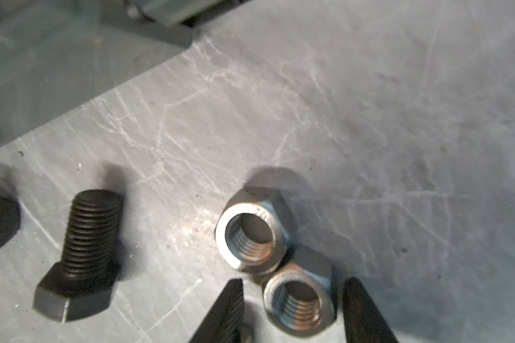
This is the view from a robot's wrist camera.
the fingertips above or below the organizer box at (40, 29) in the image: below
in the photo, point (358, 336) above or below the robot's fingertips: below
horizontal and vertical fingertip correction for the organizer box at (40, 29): left: 1.8 inches, up: 3.2 inches
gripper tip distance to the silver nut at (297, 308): 0.2 inches
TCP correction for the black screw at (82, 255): left: 3.0 inches, up: 0.3 inches
